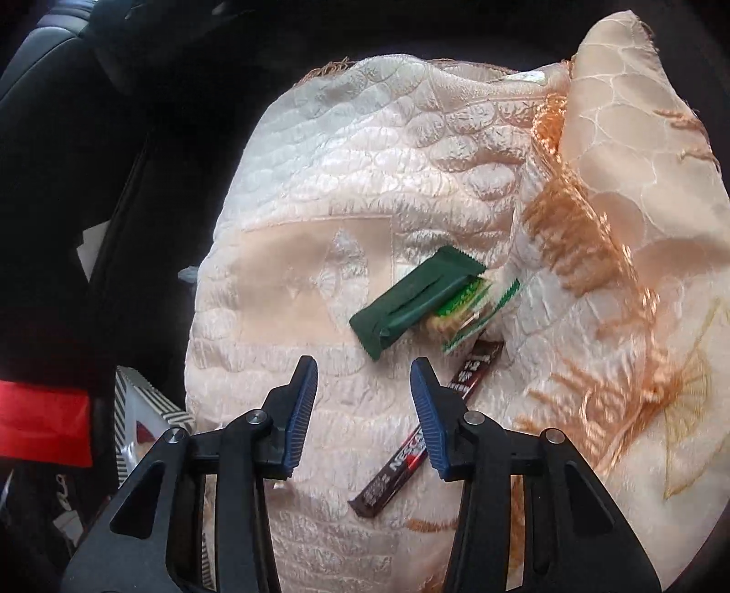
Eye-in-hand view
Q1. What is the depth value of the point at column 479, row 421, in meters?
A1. 0.073

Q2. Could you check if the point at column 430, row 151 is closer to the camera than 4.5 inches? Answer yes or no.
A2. no

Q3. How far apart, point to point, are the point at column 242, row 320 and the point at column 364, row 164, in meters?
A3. 0.168

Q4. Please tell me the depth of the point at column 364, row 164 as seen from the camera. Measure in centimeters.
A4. 21.4

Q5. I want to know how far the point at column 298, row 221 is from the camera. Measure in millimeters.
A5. 212

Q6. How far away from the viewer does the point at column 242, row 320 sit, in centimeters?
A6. 22.8

